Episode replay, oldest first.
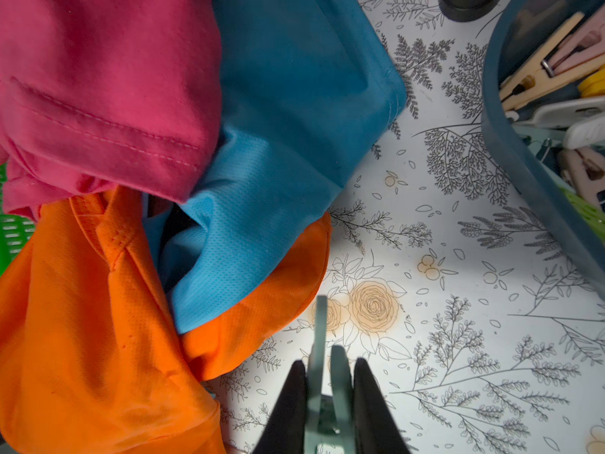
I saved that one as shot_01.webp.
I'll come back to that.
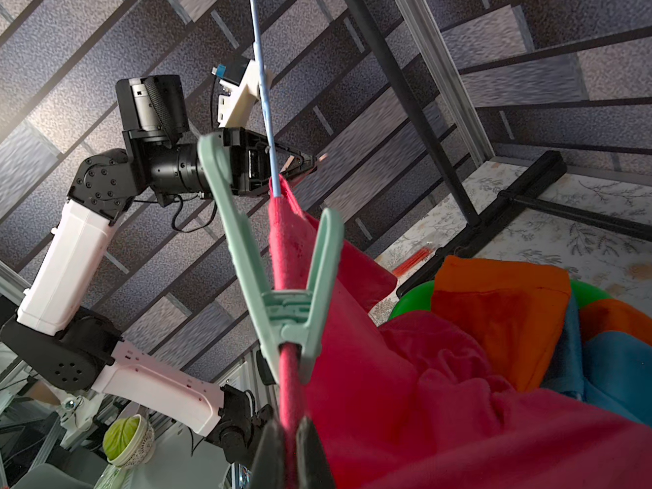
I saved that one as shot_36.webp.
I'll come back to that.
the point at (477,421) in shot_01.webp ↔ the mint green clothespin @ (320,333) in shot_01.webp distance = 17 centimetres
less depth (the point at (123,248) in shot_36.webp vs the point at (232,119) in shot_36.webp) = The point at (232,119) in shot_36.webp
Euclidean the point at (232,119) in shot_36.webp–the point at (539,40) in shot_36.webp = 54 centimetres
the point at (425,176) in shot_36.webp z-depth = 89 centimetres
